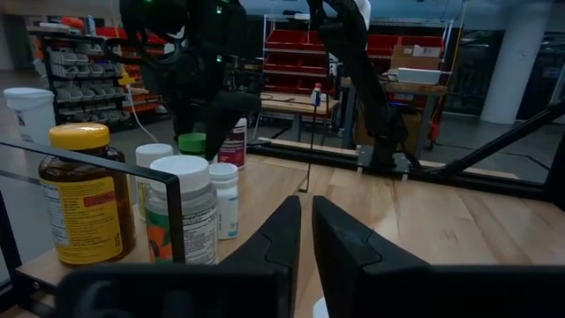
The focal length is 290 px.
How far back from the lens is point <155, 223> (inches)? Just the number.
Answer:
9.5
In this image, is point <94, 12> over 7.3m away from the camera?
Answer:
Nope
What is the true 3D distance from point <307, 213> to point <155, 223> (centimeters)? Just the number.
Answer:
29.6
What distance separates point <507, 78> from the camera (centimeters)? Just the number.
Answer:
419.6
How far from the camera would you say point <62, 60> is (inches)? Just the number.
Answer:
130.5
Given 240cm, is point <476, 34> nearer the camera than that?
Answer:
Nope
